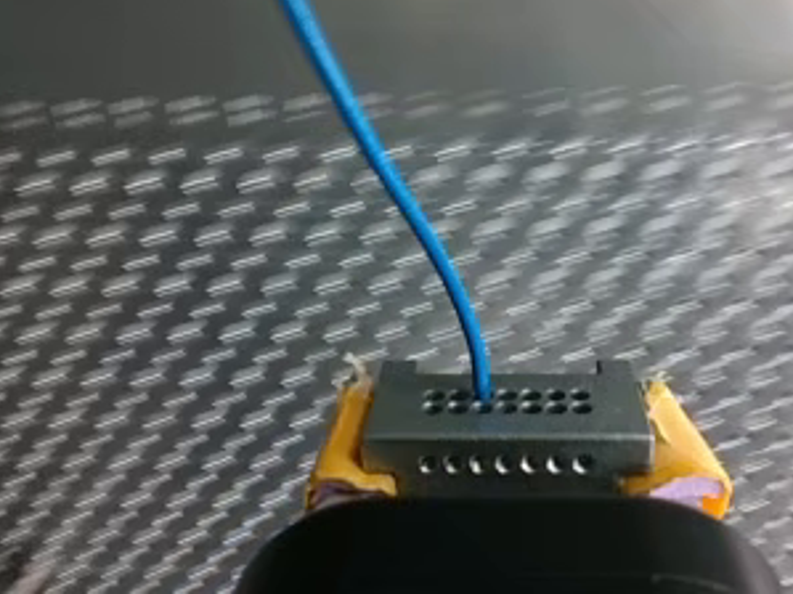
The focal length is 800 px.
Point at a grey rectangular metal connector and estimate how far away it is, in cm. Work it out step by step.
Location: (558, 438)
Opposite edges: (367, 428), (648, 428)
Size in pixels = 648 - 367 = 281 px
Actual size ~ 4.0 cm
Depth = focal length * actual size / size in pixels = 800 * 4.0 / 281 = 11.4 cm
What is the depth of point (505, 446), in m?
0.112
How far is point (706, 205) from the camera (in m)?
0.278
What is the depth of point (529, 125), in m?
0.269
